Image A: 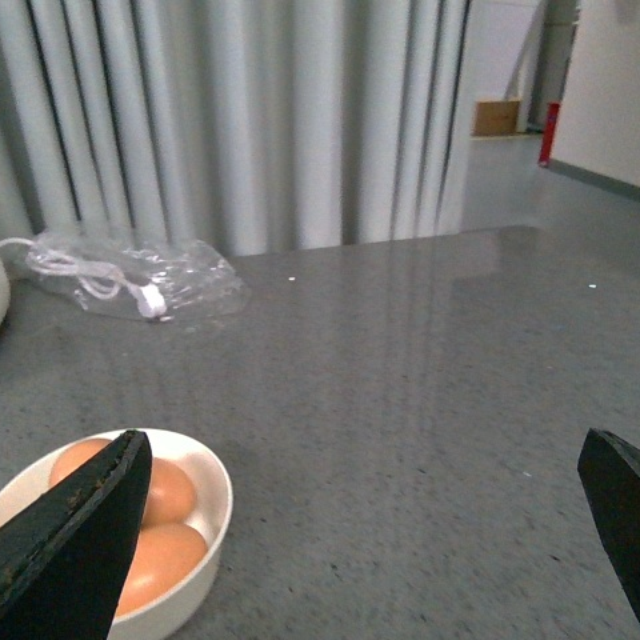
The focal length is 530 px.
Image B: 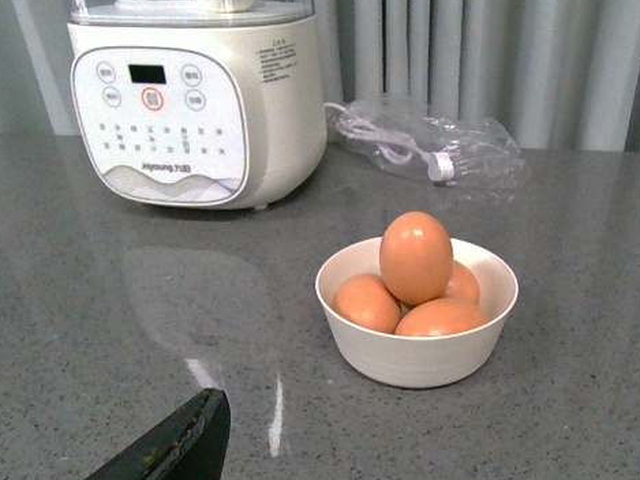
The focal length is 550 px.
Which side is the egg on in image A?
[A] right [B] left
B
